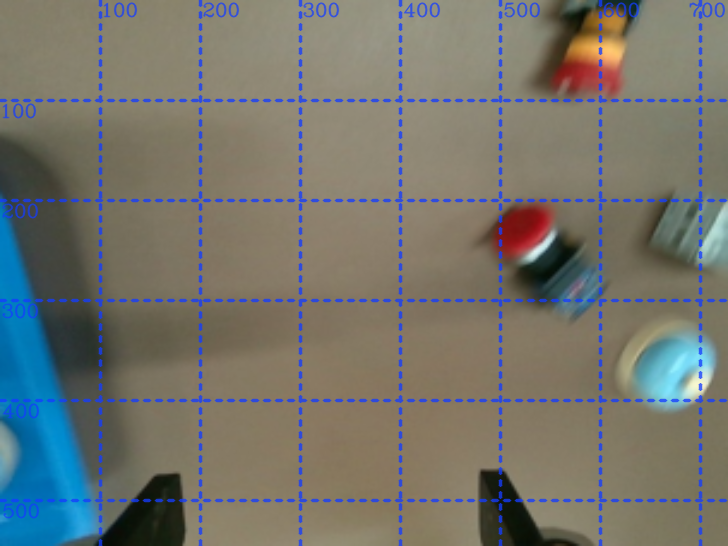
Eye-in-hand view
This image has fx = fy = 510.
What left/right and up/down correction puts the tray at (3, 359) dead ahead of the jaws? Left 19.1 centimetres, up 1.0 centimetres.
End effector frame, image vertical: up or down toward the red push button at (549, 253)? Up.
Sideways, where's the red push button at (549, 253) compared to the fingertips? Right 12.5 centimetres.
